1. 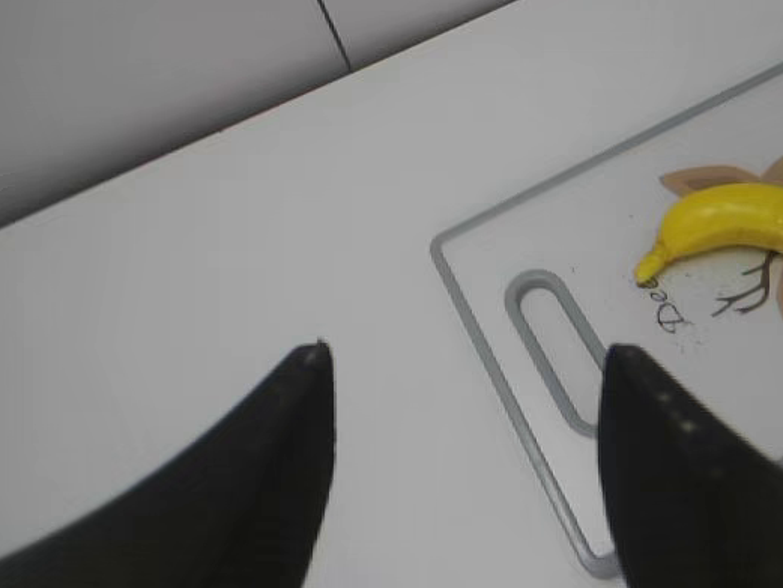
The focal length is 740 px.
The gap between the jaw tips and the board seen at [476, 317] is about fourteen inches.
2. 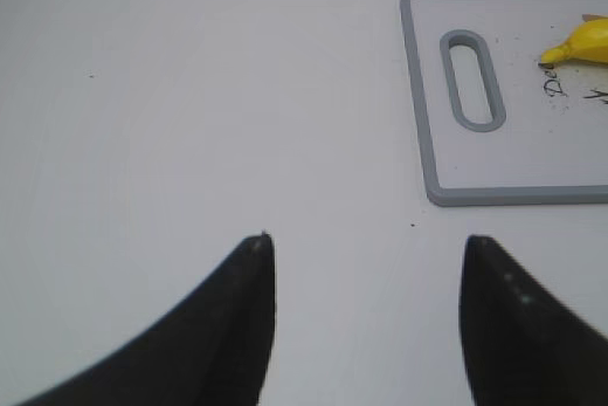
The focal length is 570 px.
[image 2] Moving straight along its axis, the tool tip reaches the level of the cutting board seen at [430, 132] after twelve inches.
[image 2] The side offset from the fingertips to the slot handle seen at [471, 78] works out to three inches right.
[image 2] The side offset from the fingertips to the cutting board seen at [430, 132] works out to two inches right.
